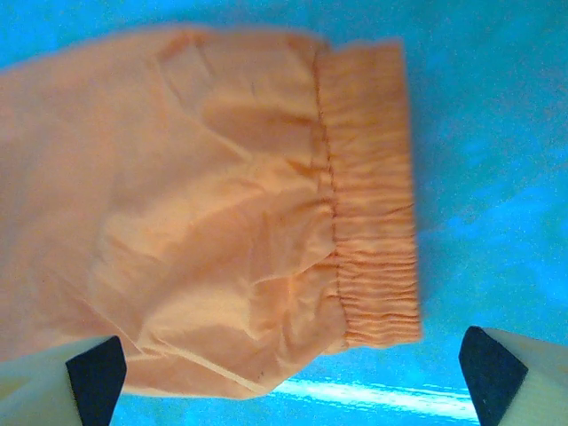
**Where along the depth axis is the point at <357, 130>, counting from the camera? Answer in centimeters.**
roughly 16.7 cm

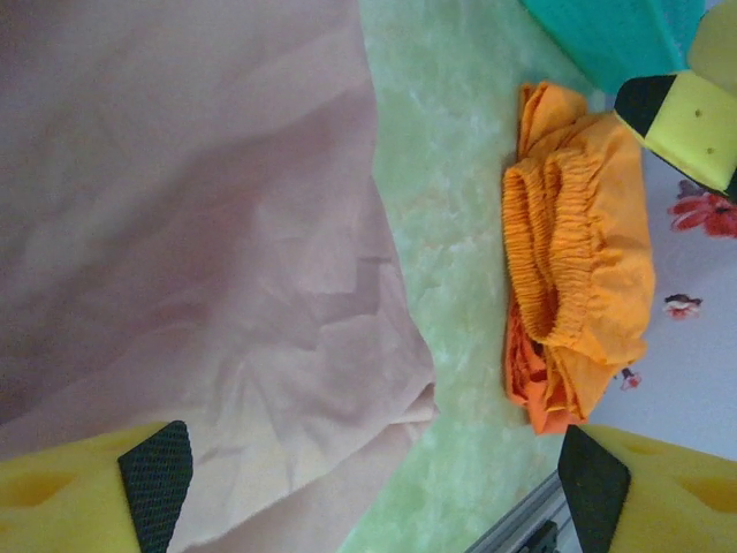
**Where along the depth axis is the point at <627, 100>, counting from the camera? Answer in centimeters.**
roughly 20.5 cm

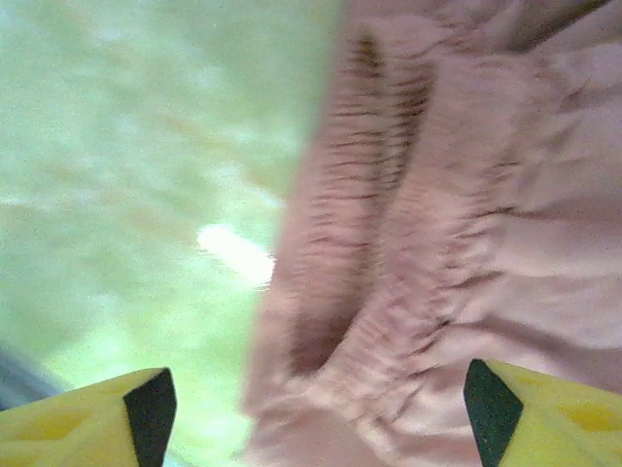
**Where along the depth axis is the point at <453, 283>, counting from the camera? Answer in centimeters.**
roughly 13.7 cm

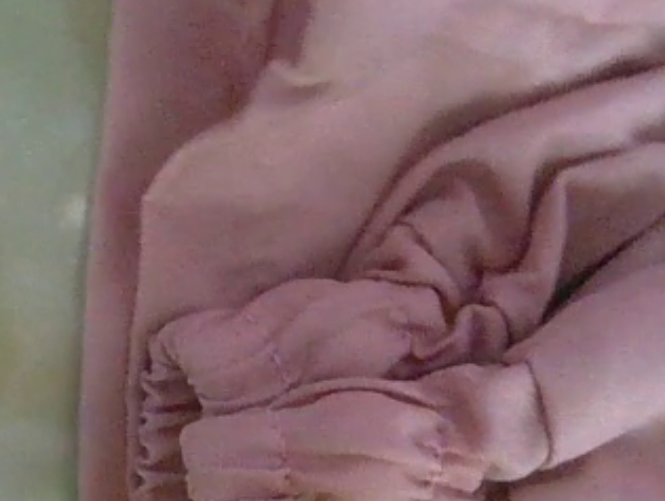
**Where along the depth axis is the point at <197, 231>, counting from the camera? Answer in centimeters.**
roughly 10.2 cm

